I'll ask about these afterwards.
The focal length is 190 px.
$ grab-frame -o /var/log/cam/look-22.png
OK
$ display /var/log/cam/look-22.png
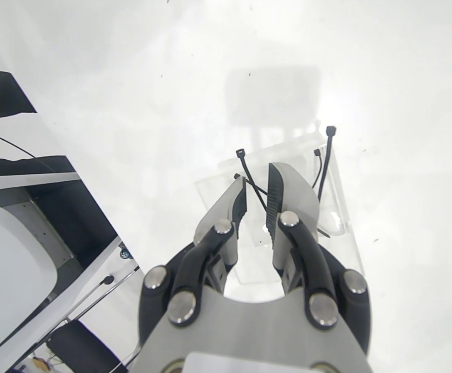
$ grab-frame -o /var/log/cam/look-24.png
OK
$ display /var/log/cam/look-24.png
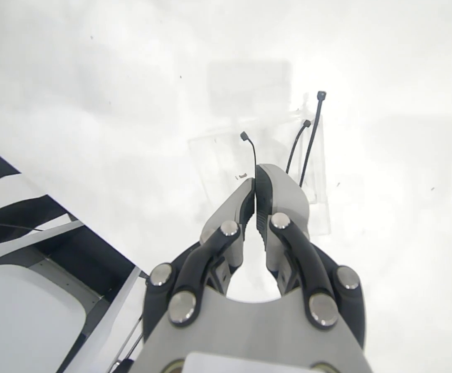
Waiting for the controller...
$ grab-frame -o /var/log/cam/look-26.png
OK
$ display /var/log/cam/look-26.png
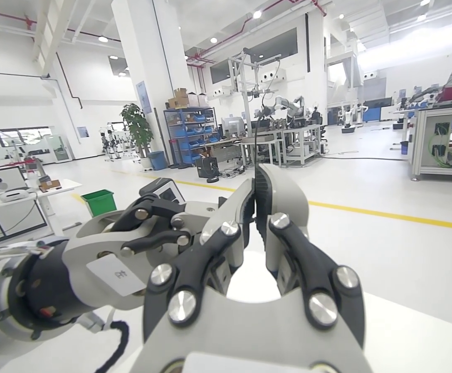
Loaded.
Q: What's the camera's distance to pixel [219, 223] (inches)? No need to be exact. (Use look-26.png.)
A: 4 inches
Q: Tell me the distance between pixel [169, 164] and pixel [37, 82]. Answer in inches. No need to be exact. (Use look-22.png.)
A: 6 inches
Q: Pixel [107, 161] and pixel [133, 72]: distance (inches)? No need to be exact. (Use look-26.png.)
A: 141 inches
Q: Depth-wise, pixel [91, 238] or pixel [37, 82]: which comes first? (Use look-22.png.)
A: pixel [37, 82]
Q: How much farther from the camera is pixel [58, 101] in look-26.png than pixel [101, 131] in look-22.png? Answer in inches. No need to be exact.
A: 267 inches
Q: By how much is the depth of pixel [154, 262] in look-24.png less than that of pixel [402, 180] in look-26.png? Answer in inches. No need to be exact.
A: 76 inches
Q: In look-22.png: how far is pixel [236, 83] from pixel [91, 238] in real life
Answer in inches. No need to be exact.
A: 24 inches
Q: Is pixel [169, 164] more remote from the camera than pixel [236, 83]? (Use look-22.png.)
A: yes
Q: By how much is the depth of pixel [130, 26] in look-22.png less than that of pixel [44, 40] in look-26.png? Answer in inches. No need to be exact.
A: 232 inches
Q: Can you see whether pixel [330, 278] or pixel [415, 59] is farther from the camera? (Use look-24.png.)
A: pixel [415, 59]
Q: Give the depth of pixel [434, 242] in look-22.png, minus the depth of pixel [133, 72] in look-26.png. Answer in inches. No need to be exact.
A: -171 inches
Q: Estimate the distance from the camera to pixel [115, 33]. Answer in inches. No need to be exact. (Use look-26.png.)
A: 241 inches
